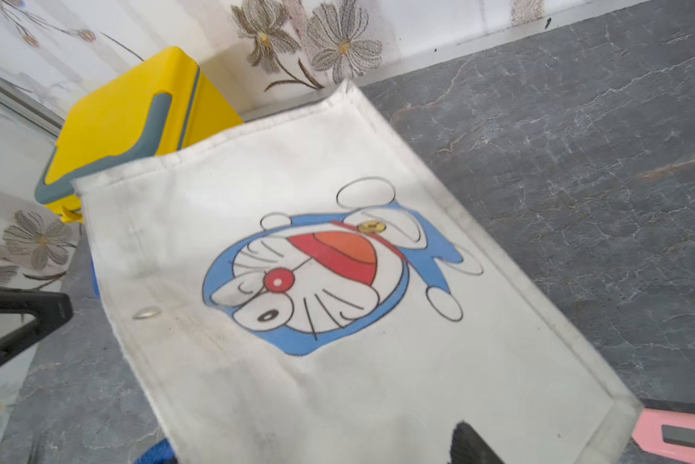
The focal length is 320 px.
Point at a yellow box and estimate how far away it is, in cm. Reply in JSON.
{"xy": [160, 108], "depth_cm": 32.3}
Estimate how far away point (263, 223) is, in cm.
24.5
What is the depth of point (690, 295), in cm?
22.0
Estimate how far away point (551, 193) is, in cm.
28.0
